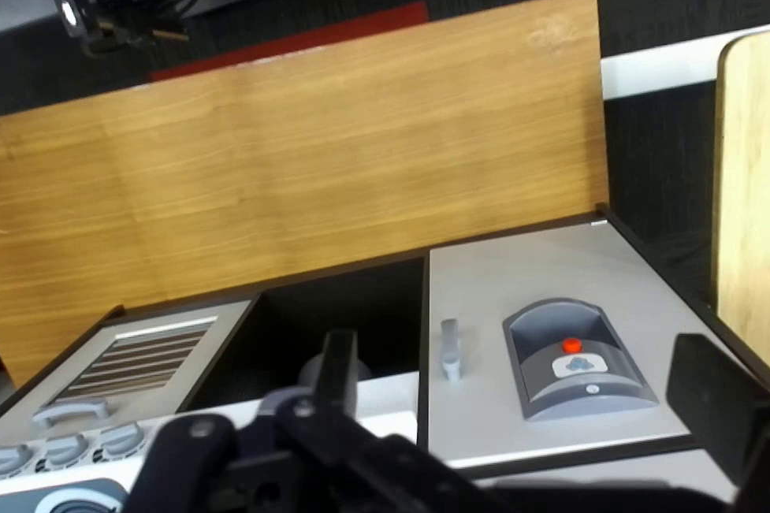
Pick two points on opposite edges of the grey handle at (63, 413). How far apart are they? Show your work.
Actual span ≈ 9.3 cm
Edge pixels: (32, 419), (107, 406)
Span in the image = √((107 − 32)² + (419 − 406)²) = 76 px
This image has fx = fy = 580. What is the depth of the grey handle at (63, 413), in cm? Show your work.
Depth = focal length × actual span ÷ span in the image = 580 × 9.3 ÷ 76 = 71.0 cm
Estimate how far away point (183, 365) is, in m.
0.794
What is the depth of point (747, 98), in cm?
55.6
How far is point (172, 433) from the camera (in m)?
0.106
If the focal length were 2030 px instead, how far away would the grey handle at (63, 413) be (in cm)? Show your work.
Depth = focal length × actual span ÷ span in the image = 2030 × 9.3 ÷ 76 = 248.4 cm
